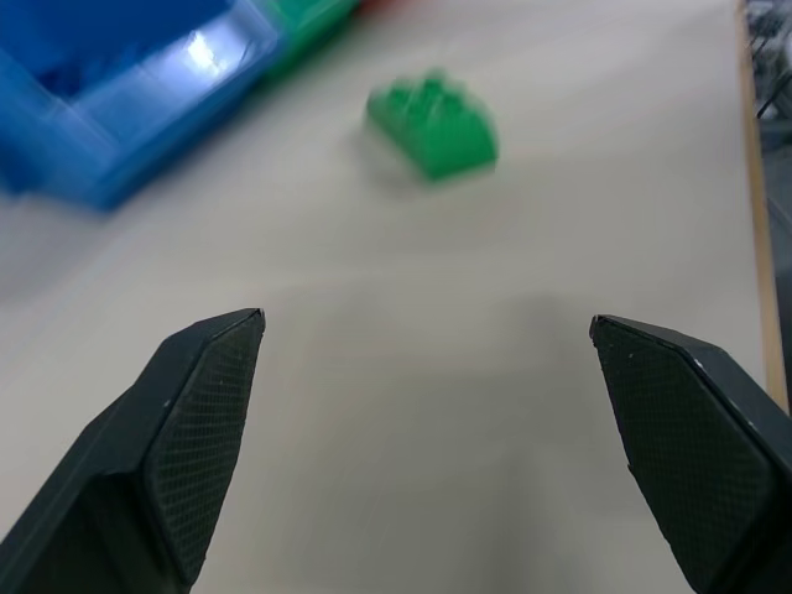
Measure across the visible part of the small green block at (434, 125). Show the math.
Actual size ≈ 3.5 cm
Endpoints: (407, 153), (467, 94)
Apparent size = sqrt((467 - 407)^2 + (153 - 94)^2) = 84 px
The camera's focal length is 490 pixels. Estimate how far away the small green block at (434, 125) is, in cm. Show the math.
Distance from the camera = focal length * actual size / apparent size = 490 * 3.5 / 84 = 20.4 cm
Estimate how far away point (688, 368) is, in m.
0.070
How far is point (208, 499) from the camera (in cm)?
7.0
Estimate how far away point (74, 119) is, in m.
0.178
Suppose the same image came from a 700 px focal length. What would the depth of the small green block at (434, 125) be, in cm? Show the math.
Distance from the camera = focal length * actual size / apparent size = 700 * 3.5 / 84 = 29.2 cm
